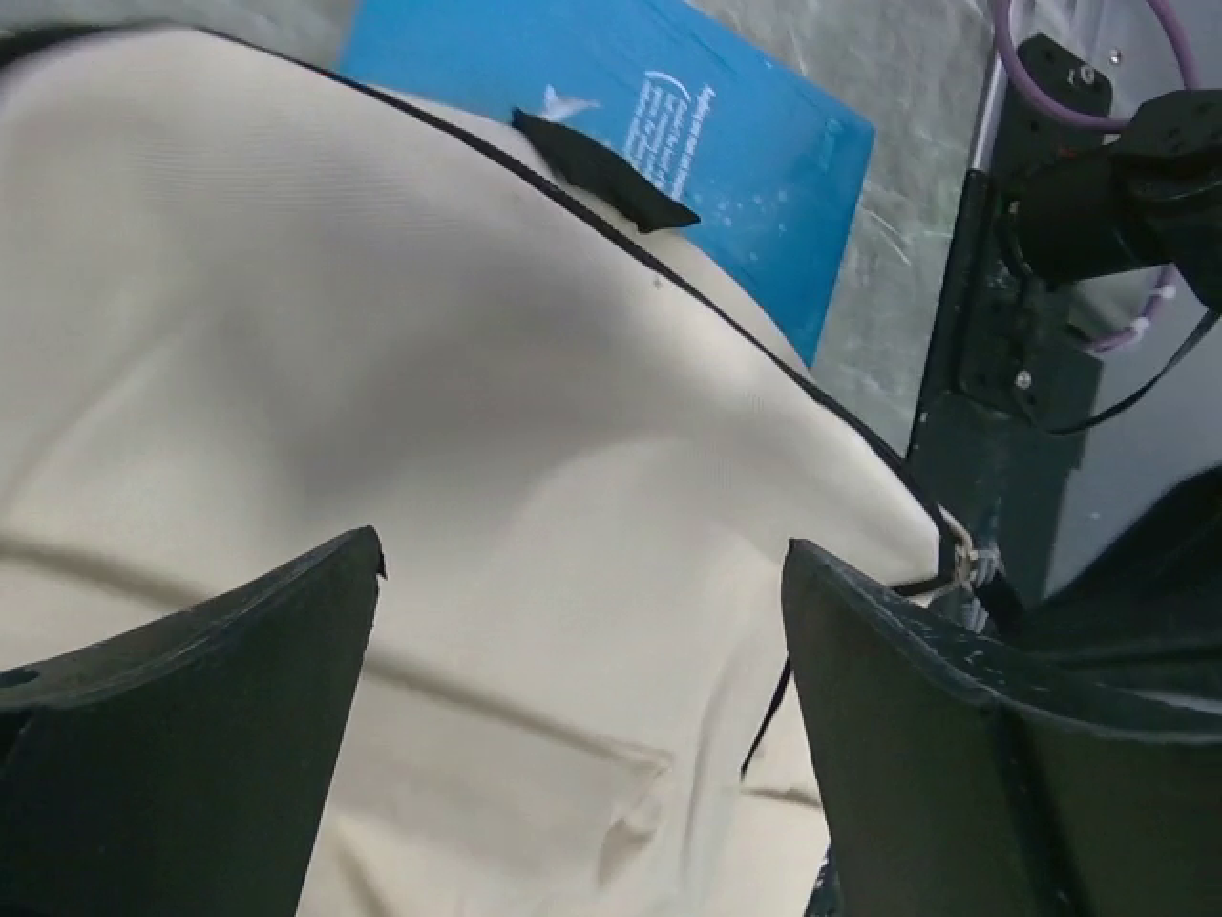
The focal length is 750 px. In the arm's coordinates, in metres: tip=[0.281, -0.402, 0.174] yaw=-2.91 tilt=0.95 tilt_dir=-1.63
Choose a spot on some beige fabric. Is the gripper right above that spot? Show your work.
Beige fabric: pixel (579, 558)
Where the gripper would land: (483, 521)
Error right in the image ~ 0.032 m
Error up in the image ~ -0.012 m
Image right, in the arm's axes = (cos(yaw), sin(yaw)) = (cos(-2.91), sin(-2.91)) = (-0.973, -0.230)
Image up, in the arm's axes = (-sin(yaw), cos(yaw)) = (0.230, -0.973)
Move = error right * image right + error up * image up = 0.032 * (-0.973, -0.230) + (-0.012) * (0.230, -0.973) = (-0.034, 0.004) m
Goal = tip + move = (0.281, -0.402) + (-0.034, 0.004) = (0.247, -0.398) m
Length of the move = sqrt((-0.034)**2 + 0.004**2) = 0.034 m
Lined up (within 0.02 m)? 0.034 >= 0.02, so no
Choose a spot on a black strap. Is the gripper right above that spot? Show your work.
Black strap: pixel (1089, 425)
Where the gripper would land: (483, 521)
Error right in the image ~ 0.362 m
Error up in the image ~ 0.047 m
Image right, in the arm's axes = (cos(yaw), sin(yaw)) = (cos(-2.91), sin(-2.91)) = (-0.973, -0.230)
Image up, in the arm's axes = (-sin(yaw), cos(yaw)) = (0.230, -0.973)
Move = error right * image right + error up * image up = 0.362 * (-0.973, -0.230) + 0.047 * (0.230, -0.973) = (-0.341, -0.129) m
Goal = tip + move = (0.281, -0.402) + (-0.341, -0.129) = (-0.060, -0.531) m
Length of the move = sqrt((-0.341)**2 + (-0.129)**2) = 0.365 m
Lined up (within 0.02 m)? 0.365 >= 0.02, so no
